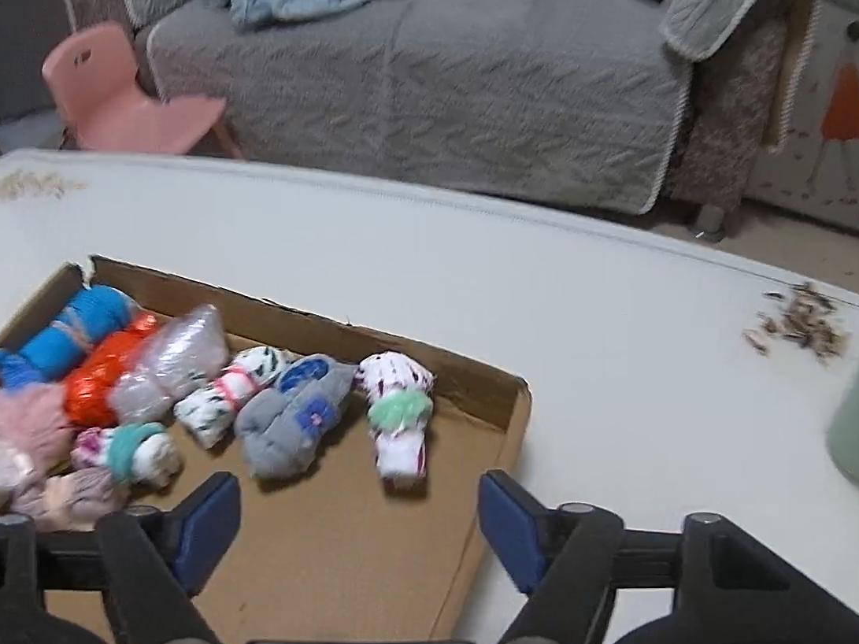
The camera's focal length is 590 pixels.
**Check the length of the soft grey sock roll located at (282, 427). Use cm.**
Approx. 7.4 centimeters

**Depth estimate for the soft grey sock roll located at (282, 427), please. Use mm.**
Approx. 290 millimeters

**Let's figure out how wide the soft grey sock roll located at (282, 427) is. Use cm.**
Approx. 3.9 centimeters

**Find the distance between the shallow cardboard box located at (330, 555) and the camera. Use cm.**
Approx. 27.6 centimeters

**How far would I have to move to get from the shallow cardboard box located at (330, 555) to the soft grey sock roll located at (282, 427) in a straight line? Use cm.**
Approx. 6.8 centimeters

